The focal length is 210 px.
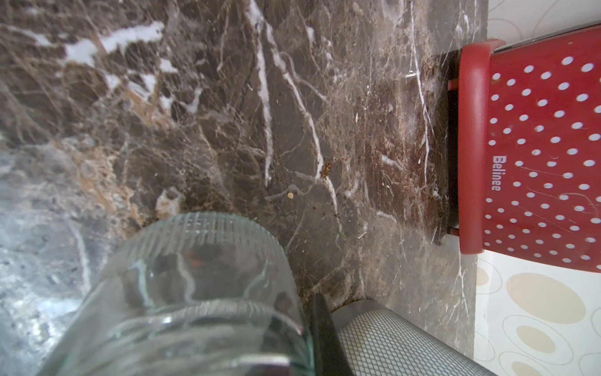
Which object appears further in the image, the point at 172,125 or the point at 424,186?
the point at 424,186

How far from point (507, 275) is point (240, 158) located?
2.060ft

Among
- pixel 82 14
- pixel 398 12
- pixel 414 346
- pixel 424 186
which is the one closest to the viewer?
pixel 82 14

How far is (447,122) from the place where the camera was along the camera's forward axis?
281mm

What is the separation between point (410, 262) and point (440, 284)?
12.5 centimetres

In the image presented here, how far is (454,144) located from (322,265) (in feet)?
0.866

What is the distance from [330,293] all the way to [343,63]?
181mm

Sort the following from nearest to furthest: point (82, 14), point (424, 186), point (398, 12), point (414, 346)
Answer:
1. point (82, 14)
2. point (414, 346)
3. point (398, 12)
4. point (424, 186)

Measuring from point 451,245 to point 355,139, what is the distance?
29.0 centimetres

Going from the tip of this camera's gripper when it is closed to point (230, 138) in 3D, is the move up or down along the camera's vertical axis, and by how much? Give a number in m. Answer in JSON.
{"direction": "up", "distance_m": 0.077}

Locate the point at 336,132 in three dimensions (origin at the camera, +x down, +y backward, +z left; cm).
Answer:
(-4.1, -16.9, -2.9)

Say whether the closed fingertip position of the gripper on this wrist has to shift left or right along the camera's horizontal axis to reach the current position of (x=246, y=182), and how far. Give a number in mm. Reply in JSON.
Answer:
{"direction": "left", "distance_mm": 34}

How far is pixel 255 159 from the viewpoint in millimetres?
132

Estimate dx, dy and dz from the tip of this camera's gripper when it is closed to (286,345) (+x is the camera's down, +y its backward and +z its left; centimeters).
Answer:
(-0.2, 2.6, 0.5)

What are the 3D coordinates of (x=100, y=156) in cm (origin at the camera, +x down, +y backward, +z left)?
(-1.2, -9.2, 8.7)

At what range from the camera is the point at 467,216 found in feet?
0.960

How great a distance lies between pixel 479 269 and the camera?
499mm

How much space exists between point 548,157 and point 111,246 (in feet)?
1.236

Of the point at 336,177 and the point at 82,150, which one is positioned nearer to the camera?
the point at 82,150

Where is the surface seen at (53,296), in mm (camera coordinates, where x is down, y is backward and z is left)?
(43, -89, 104)

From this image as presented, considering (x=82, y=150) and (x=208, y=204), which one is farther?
(x=208, y=204)

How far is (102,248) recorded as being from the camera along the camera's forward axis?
0.314 feet

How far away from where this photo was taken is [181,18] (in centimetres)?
10.1

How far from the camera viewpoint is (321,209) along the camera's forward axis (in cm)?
17.0

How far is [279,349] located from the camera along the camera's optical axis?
6.7cm

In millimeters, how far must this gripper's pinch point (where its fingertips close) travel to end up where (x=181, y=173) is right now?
86

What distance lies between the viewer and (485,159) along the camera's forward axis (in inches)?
10.19
